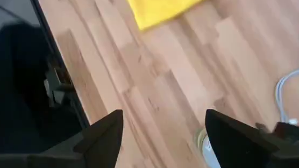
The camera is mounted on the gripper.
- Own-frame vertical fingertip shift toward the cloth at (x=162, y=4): up
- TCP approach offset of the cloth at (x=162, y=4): 36.3 cm
